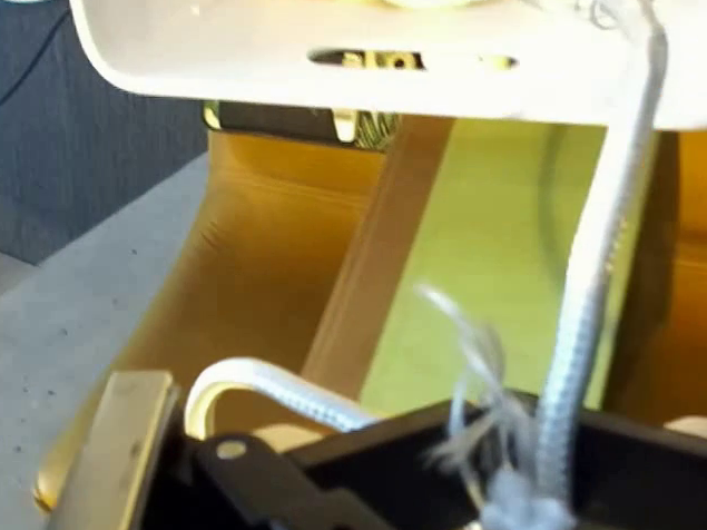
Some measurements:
What's the 3D distance the point at (472, 471) to the point at (364, 467)? [centimetres] No need to be exact. Answer: 2cm.
What's the 3D distance the point at (228, 40) to the point at (463, 145)? [centimetres] No need to be exact. Answer: 14cm.
What's the 3D distance the point at (155, 225) to the point at (129, 126)? [centimetres] No need to be exact. Answer: 70cm.
